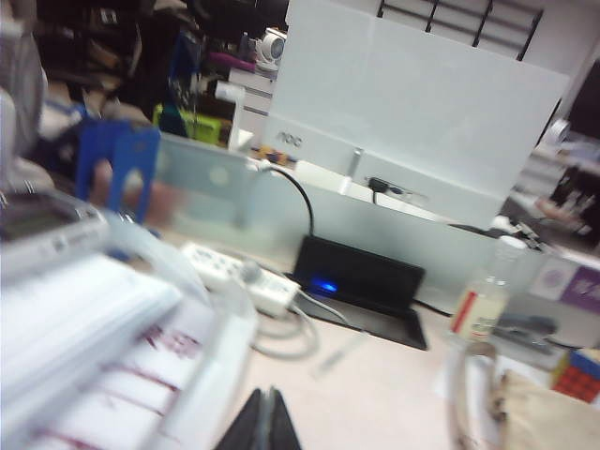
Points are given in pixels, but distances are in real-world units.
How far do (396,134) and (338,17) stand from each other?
0.256m

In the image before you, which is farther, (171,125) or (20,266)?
(171,125)

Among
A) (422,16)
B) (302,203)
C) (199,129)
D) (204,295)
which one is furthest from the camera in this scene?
(422,16)

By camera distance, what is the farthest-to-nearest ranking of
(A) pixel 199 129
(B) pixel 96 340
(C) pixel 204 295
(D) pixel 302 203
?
(A) pixel 199 129 > (D) pixel 302 203 > (C) pixel 204 295 > (B) pixel 96 340

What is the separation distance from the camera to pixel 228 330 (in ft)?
1.813

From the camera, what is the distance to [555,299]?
79.5cm

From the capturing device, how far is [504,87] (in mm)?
796

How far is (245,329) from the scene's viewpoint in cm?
57.2

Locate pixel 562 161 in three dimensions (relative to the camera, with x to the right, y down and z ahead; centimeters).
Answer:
(270.5, -68.8, 456.1)

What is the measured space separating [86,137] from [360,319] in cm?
50.2

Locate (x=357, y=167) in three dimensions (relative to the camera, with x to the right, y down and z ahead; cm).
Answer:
(10.7, -12.7, 91.5)

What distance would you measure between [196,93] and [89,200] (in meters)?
0.339

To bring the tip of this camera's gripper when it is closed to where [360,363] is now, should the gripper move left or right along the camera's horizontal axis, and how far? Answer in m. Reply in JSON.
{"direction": "right", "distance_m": 0.085}

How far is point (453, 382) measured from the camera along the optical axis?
0.639 m

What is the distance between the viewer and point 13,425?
0.341 m

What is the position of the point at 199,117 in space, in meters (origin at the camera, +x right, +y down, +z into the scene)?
(-0.244, -0.244, 0.957)

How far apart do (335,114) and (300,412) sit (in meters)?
0.614

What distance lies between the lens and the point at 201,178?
30.02 inches

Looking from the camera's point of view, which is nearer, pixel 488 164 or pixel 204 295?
pixel 204 295

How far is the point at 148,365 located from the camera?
1.520 feet

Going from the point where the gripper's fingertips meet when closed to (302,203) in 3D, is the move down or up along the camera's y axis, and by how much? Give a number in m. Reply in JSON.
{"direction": "up", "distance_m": 0.078}

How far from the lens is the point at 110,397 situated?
0.416m

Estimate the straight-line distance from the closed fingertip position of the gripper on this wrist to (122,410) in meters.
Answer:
0.382

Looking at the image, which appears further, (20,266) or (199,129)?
(199,129)

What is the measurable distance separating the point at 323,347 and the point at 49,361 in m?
0.358

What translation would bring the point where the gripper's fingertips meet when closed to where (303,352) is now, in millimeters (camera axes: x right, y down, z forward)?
(2, 141, 506)

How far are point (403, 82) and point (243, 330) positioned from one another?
0.577 m
